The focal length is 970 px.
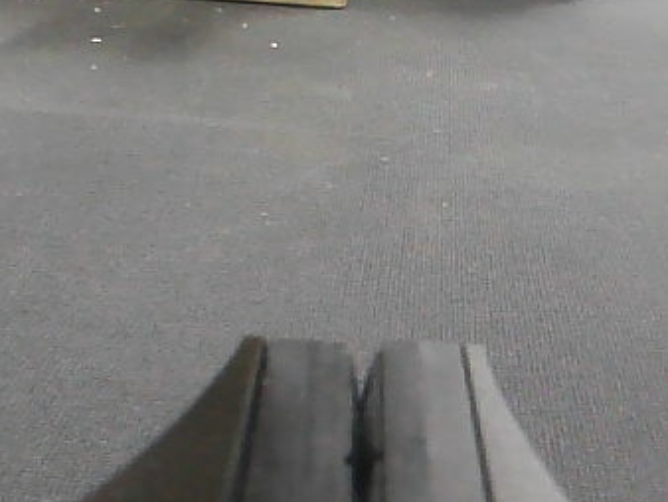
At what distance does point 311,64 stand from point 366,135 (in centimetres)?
17.5

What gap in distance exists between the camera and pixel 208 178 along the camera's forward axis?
21.22 inches

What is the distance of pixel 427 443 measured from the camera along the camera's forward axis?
9.3 cm

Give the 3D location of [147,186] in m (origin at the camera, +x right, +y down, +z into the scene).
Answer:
(-0.100, -0.034, 0.525)

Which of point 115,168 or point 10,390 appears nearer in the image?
point 10,390

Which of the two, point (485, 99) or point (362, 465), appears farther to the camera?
point (485, 99)

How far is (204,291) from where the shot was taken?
0.422 m

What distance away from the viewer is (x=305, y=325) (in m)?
0.400

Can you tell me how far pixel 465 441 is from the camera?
0.309 ft

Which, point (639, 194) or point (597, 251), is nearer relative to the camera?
point (597, 251)

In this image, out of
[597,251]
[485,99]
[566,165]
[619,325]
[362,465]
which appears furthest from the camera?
[485,99]

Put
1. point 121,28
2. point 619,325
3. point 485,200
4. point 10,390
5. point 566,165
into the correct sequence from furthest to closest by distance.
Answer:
point 121,28 > point 566,165 > point 485,200 > point 619,325 > point 10,390

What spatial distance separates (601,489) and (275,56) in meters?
0.540

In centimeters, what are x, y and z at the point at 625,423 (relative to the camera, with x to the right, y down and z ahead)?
(10.4, 6.2, 35.4)

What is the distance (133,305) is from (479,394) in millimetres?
320

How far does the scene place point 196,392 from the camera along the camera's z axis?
35.3 centimetres

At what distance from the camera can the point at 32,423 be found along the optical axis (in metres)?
0.332

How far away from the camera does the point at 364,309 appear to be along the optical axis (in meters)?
0.415

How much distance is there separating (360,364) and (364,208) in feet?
0.515

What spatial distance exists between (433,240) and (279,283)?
9.2 cm

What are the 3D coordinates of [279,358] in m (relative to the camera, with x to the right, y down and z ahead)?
(-0.006, 0.012, 0.110)

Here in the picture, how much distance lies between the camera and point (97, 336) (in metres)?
0.384
